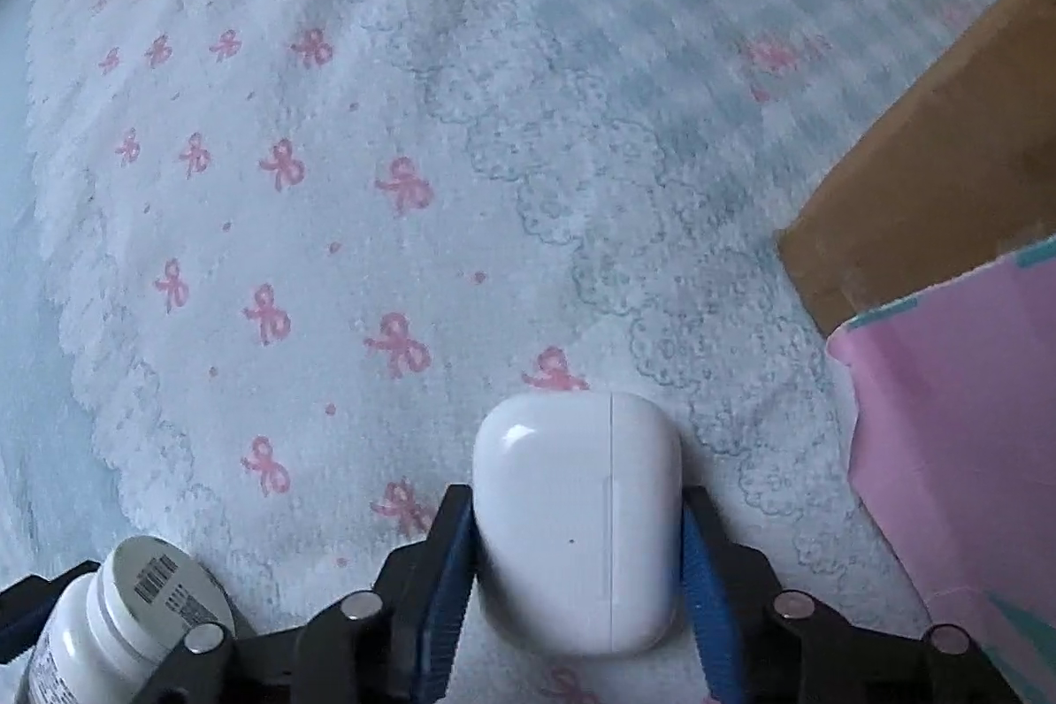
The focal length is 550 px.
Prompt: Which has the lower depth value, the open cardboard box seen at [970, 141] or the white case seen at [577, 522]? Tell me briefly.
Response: The open cardboard box, by the look of it.

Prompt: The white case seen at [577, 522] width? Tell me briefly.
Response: I'd estimate 41 mm.

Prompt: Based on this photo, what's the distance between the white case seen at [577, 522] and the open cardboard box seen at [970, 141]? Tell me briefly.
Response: They're about 97 mm apart.

